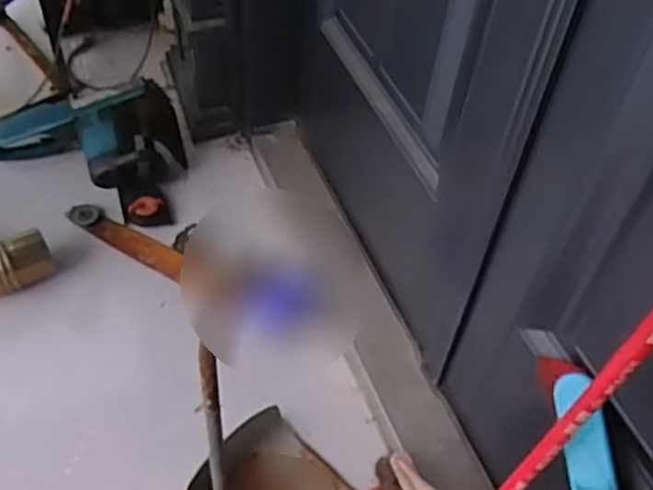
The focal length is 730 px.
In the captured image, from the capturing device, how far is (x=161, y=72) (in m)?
1.905

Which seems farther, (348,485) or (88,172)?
(88,172)

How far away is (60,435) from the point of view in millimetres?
1267

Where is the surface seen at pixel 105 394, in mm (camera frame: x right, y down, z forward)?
(-407, 274, 1328)

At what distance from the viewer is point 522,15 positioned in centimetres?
84.4

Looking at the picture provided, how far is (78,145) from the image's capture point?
164.5cm

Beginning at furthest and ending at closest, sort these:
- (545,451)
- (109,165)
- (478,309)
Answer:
(109,165)
(478,309)
(545,451)

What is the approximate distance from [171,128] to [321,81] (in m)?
0.373

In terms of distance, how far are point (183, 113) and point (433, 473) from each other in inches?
42.73

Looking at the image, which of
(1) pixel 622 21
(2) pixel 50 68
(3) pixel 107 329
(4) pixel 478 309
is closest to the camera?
(1) pixel 622 21

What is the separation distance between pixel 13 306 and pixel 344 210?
0.703 meters

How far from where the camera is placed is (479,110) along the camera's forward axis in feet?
3.285

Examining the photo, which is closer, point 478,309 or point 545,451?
point 545,451

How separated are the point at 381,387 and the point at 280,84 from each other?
740 mm

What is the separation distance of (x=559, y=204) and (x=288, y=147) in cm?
86.7

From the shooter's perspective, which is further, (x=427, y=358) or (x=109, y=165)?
(x=109, y=165)

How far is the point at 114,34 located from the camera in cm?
199.3

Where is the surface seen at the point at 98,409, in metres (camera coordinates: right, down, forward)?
(-0.412, 0.297, 1.306)

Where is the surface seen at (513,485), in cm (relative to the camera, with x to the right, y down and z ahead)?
(22.5, 29.1, 89.9)

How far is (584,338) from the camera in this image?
90.9cm

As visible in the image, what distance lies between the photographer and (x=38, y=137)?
5.364 feet

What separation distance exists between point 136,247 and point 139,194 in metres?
0.120

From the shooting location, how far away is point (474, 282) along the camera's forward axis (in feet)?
3.733
